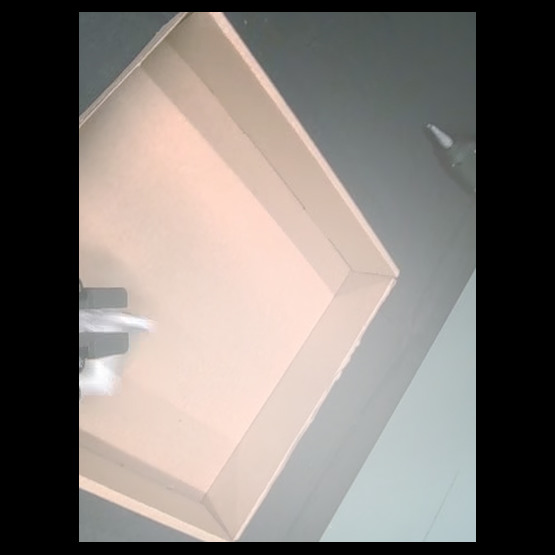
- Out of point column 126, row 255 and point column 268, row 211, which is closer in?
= point column 126, row 255
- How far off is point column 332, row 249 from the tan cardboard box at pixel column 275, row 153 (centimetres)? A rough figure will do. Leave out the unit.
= 9
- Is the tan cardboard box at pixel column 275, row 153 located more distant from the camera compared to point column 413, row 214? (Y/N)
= N
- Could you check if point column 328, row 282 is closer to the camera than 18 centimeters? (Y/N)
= N
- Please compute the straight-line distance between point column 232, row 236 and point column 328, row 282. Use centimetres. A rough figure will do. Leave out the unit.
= 9
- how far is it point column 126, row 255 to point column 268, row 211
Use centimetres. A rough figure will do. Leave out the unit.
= 9
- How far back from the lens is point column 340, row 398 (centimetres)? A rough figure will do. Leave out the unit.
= 35
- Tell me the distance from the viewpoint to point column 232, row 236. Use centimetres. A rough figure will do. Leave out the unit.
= 26
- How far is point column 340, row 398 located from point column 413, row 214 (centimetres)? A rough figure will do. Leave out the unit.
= 16
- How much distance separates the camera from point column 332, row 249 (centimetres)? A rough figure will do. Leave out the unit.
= 31
